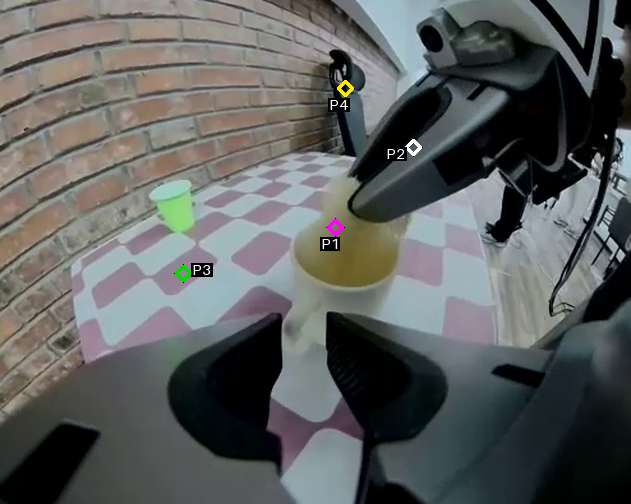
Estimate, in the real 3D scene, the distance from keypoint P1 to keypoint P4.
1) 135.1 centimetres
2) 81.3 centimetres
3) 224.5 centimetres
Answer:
2
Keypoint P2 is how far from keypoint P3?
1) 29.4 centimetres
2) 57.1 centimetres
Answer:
1
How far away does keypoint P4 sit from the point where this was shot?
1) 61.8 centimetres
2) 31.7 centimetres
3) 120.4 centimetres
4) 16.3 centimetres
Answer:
1
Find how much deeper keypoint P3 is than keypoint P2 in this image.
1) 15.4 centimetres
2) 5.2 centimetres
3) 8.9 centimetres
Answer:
1
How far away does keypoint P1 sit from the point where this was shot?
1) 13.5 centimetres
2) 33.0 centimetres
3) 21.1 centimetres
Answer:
1
